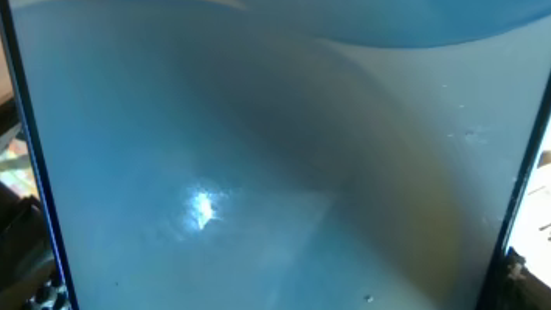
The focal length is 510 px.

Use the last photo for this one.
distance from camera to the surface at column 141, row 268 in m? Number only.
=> 0.089
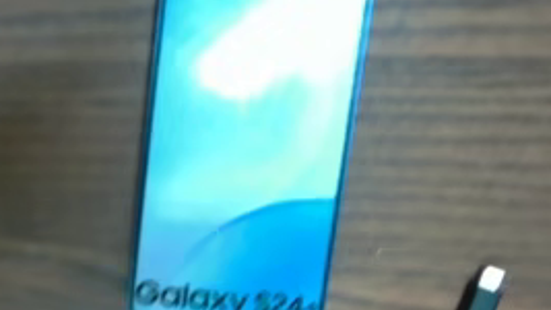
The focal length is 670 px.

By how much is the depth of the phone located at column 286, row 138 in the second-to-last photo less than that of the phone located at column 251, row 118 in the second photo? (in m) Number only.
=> 0.172
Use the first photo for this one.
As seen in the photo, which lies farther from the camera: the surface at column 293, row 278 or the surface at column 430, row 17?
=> surface at column 293, row 278
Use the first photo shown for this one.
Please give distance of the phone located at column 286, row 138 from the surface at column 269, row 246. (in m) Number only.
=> 0.021
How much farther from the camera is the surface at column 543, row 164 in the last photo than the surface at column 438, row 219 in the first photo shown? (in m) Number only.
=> 0.198
